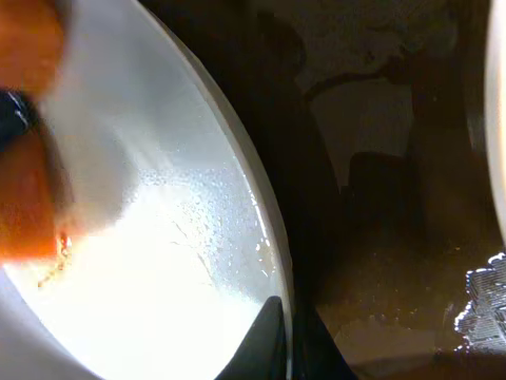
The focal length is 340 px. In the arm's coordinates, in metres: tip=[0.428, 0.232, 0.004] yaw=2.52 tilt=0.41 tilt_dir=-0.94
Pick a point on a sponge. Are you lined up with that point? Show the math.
Sponge: pixel (1, 201)
Spot straight below the gripper: (297, 298)
Offset right in the image ≈ -0.099 m
Offset up in the image ≈ 0.023 m
Image right, in the arm's axes = (cos(yaw), sin(yaw)) = (cos(2.52), sin(2.52)) = (-0.813, 0.582)
Image up, in the arm's axes = (-sin(yaw), cos(yaw)) = (-0.582, -0.813)
Move = offset right * image right + offset up * image up = -0.099 * (-0.813, 0.582) + 0.023 * (-0.582, -0.813) = (0.067, -0.076) m
Target = tip + move = (0.428, 0.232) + (0.067, -0.076) = (0.495, 0.156) m
Distance to move = sqrt(0.067^2 + (-0.076)^2) = 0.101 m
Lined up (within 0.02 m)? 0.101 >= 0.02, so no
